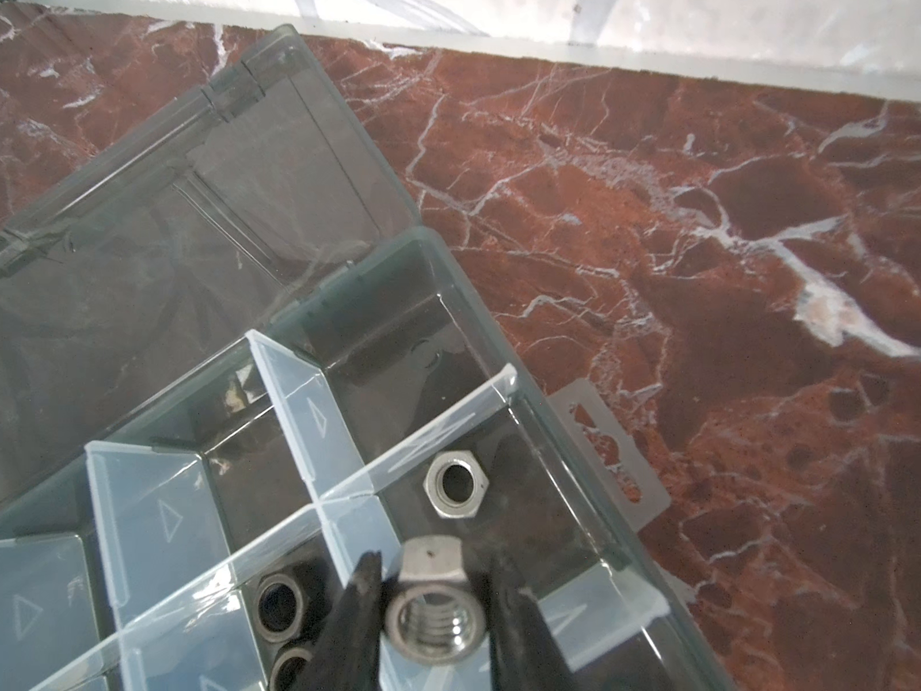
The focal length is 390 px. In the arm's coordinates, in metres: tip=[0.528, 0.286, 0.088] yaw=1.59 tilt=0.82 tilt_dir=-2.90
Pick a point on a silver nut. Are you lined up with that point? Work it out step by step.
Silver nut: pixel (454, 483)
Spot straight below the gripper: (426, 571)
Gap right in the picture ≈ -0.004 m
Gap up in the picture ≈ 0.020 m
Picture right, in the arm's axes = (cos(yaw), sin(yaw)) = (cos(1.59), sin(1.59)) = (-0.019, 1.000)
Picture up, in the arm's axes = (-sin(yaw), cos(yaw)) = (-1.000, -0.019)
Move = gap right × picture right + gap up × picture up = -0.004 × (-0.019, 1.000) + 0.020 × (-1.000, -0.019) = (-0.020, -0.004) m
Target = tip + move = (0.528, 0.286) + (-0.020, -0.004) = (0.508, 0.282) m
Length of the move = √((-0.020)² + (-0.004)²) = 0.02040 m
Lined up (within 0.02 m)? 0.02040 ≥ 0.02, so no
